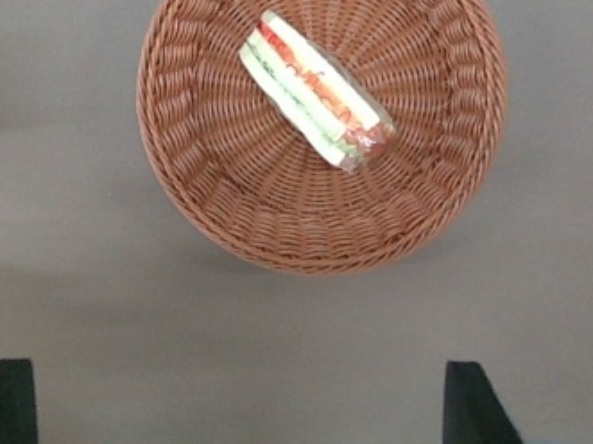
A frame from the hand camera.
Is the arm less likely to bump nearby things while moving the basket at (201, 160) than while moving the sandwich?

no

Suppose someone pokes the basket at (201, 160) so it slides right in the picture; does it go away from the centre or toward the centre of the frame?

toward the centre

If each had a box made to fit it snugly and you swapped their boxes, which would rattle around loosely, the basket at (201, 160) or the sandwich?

the sandwich

